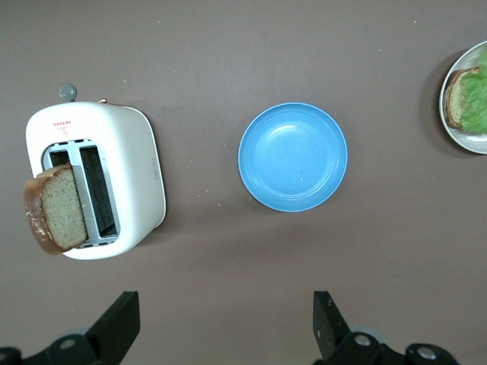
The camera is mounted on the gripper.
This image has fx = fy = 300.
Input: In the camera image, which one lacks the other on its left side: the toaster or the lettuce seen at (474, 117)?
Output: the toaster
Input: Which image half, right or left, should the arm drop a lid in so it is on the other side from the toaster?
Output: right
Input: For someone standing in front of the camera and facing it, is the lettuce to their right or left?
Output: left
